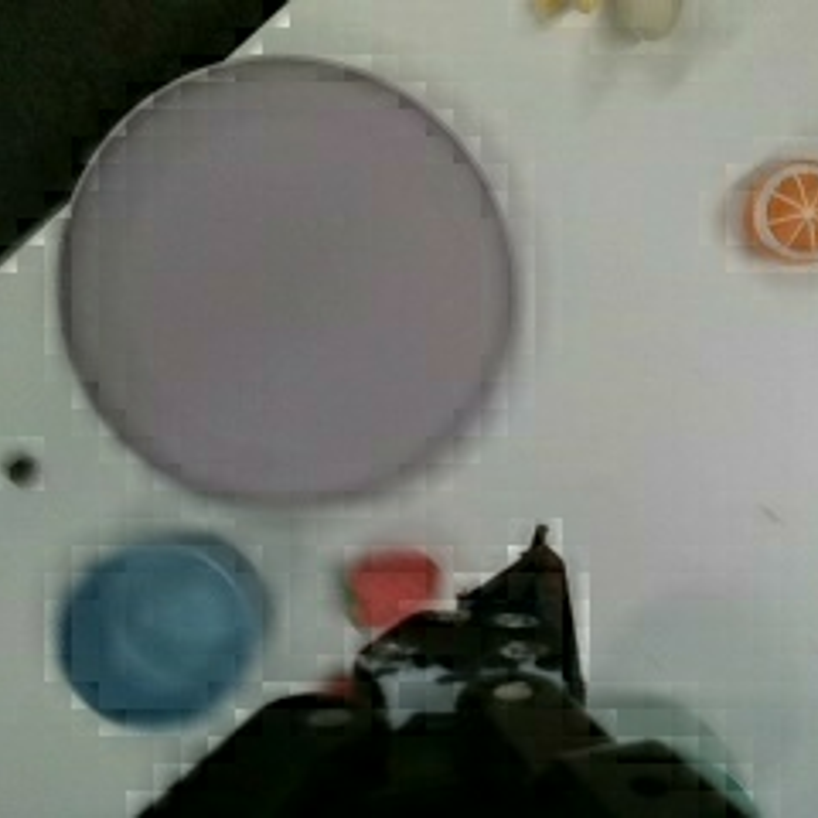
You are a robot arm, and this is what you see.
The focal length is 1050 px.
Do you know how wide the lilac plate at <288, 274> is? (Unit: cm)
24.4 centimeters

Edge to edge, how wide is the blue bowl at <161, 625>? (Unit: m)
0.110 meters

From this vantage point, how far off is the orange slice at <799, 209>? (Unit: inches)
23.4 inches

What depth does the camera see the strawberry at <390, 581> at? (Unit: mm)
583 millimeters

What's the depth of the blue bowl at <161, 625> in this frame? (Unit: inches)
22.7 inches

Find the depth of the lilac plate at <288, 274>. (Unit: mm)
577 millimeters

